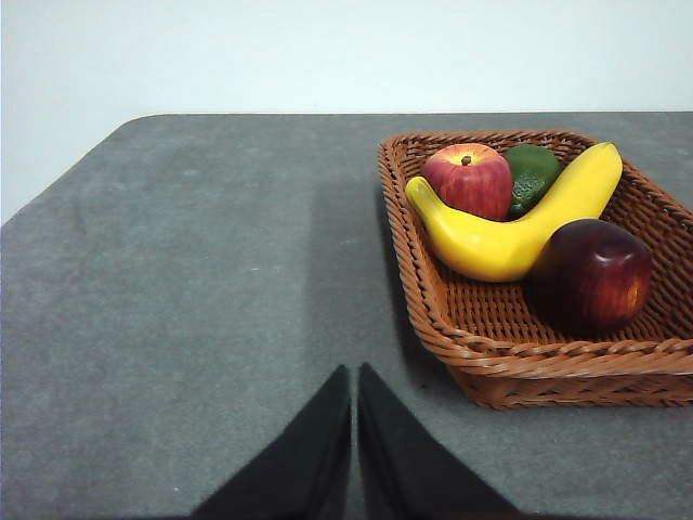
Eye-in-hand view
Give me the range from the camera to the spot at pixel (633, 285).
Its depth is about 26.6 centimetres.
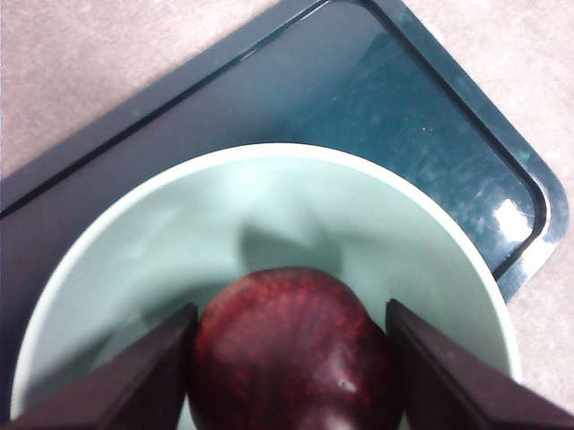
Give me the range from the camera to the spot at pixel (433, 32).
Its depth is about 20.3 centimetres.
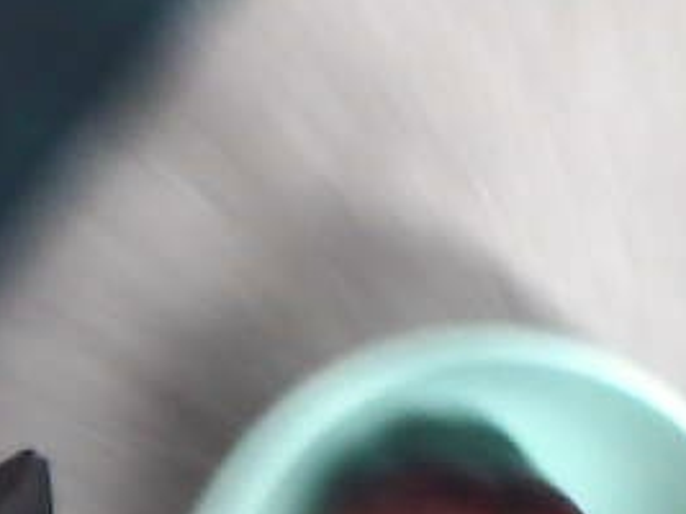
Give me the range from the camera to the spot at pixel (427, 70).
Its depth is about 28.1 centimetres.
